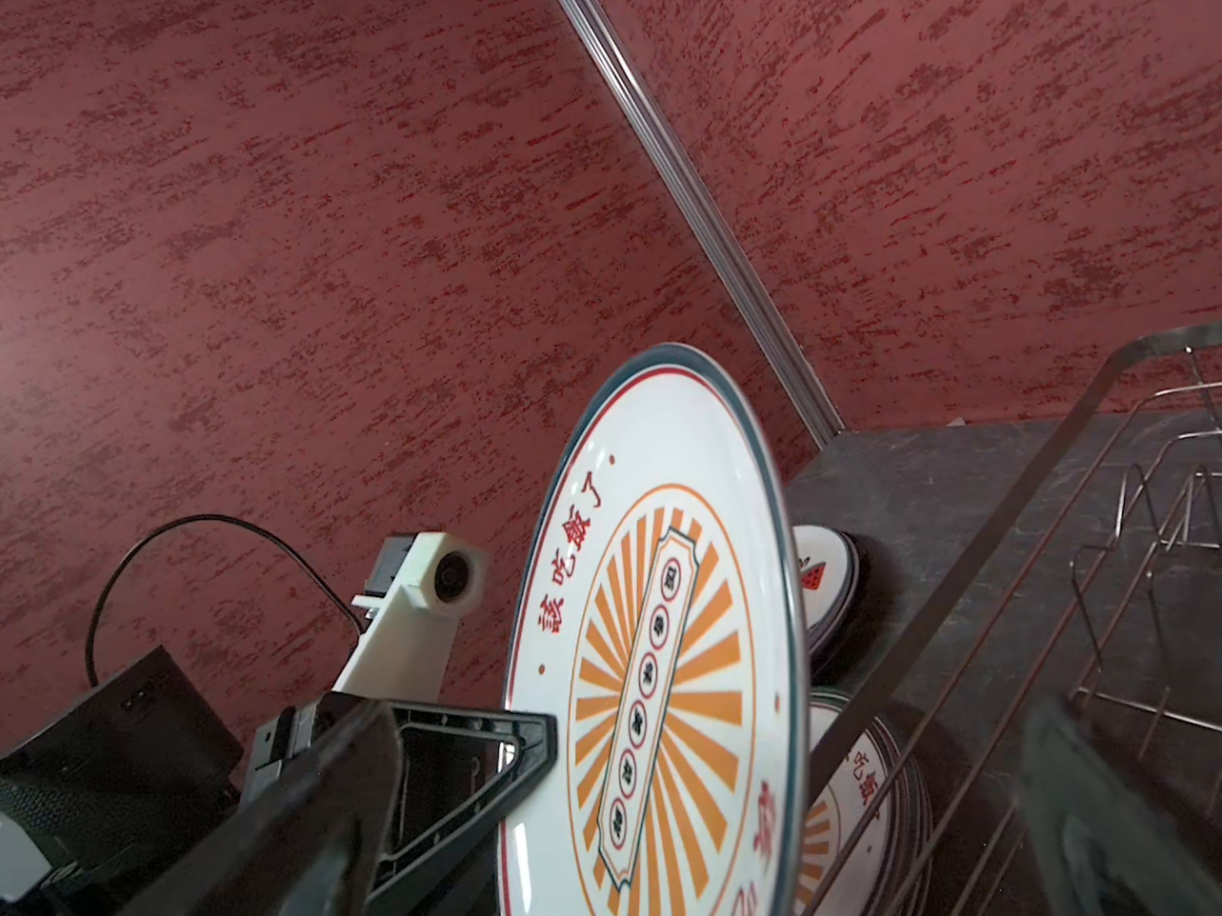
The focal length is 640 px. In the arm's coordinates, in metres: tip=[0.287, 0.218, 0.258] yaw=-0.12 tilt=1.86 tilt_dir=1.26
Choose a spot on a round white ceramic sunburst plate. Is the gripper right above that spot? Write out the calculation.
Round white ceramic sunburst plate: pixel (651, 842)
Going straight down, the gripper lands at: (796, 900)
Gap right in the image ~ -0.044 m
Gap up in the image ~ 0.057 m
Image right, in the arm's axes = (cos(yaw), sin(yaw)) = (cos(-0.12), sin(-0.12)) = (0.993, -0.120)
Image up, in the arm's axes = (-sin(yaw), cos(yaw)) = (0.120, 0.993)
Move = gap right * image right + gap up * image up = -0.044 * (0.993, -0.120) + 0.057 * (0.120, 0.993) = (-0.037, 0.062) m
New position = tip + move = (0.287, 0.218) + (-0.037, 0.062) = (0.250, 0.280) m
Length of the move = sqrt((-0.037)**2 + 0.062**2) = 0.072 m
Lined up (within 0.02 m)? 0.072 >= 0.02, so no
